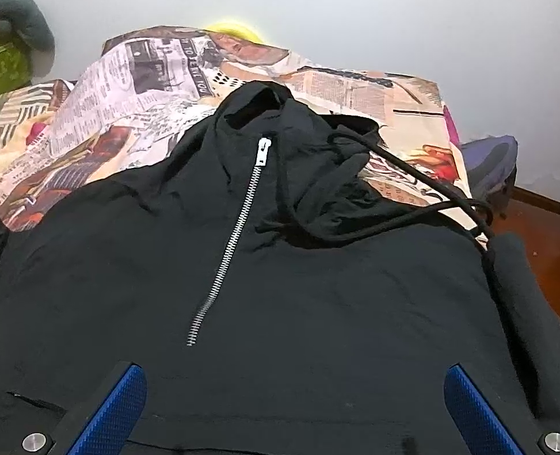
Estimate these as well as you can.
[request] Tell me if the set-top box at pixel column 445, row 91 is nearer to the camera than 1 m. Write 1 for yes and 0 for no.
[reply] set-top box not found
